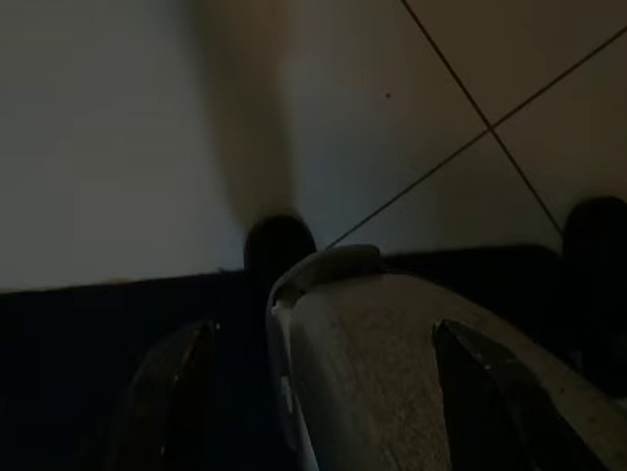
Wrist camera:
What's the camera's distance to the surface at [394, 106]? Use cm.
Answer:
About 58.4 centimeters.
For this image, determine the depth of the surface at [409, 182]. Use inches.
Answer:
Roughly 23.4 inches from the viewpoint.
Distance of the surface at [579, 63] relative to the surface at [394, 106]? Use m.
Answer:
~0.171 meters
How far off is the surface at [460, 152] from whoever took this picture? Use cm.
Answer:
Roughly 59.4 centimeters from the viewpoint.
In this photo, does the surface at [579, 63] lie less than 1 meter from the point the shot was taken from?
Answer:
Yes
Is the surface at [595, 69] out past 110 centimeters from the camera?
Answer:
No
